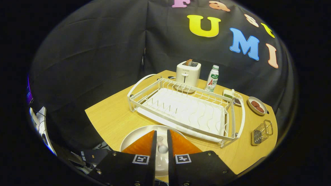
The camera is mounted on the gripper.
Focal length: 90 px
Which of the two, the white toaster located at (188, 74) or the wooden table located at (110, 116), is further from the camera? the white toaster
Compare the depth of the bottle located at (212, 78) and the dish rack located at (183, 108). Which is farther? the bottle
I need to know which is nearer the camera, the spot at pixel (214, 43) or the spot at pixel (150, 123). the spot at pixel (150, 123)
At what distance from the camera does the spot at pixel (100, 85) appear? 27.2 inches
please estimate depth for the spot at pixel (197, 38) 27.0 inches
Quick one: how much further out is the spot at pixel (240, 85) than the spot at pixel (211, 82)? 8.1 inches
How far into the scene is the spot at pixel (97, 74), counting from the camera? 24.9 inches
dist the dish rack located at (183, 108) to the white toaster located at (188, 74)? 7.9 inches
